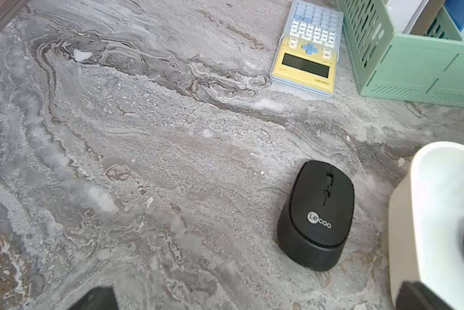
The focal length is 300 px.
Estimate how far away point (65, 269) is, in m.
0.23
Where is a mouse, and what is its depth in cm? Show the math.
Location: (315, 217)
Edge pixels: (299, 263), (335, 166)
Size in pixels = √((335 − 299)² + (263 − 166)²) = 103 px
Actual size ≈ 8.8 cm
Depth = focal length × actual size ÷ size in pixels = 300 × 8.8 ÷ 103 = 25.6 cm
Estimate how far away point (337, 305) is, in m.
0.24
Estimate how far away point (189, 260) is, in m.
0.24
